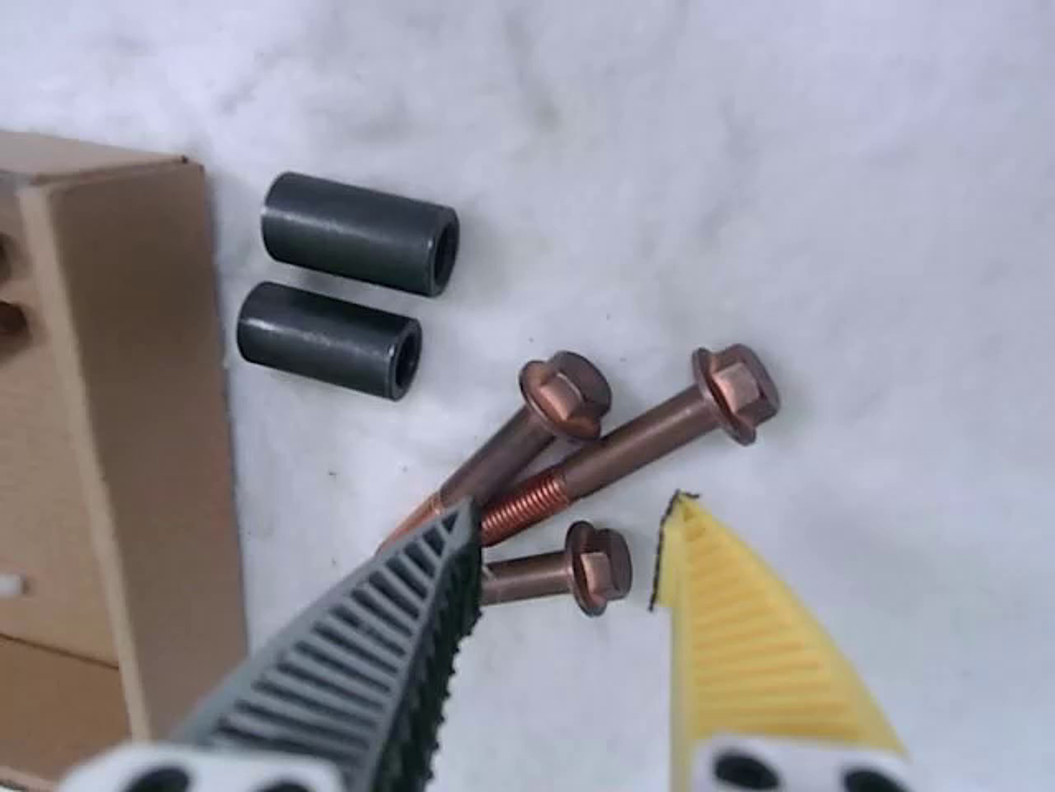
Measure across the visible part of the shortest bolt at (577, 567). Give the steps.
Real size ≈ 3.1 cm
Opposite edges: (510, 560), (631, 573)
Size in pixels = √((631 − 510)² + (573 − 560)²) = 122 px
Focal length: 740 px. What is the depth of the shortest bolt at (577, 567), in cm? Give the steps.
Depth = focal length × real size / size in pixels = 740 × 3.1 / 122 = 18.8 cm
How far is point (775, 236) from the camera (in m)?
0.15
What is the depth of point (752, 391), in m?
0.15
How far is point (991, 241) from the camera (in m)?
0.14
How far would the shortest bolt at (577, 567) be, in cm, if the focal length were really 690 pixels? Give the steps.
Depth = focal length × real size / size in pixels = 690 × 3.1 / 122 = 17.5 cm
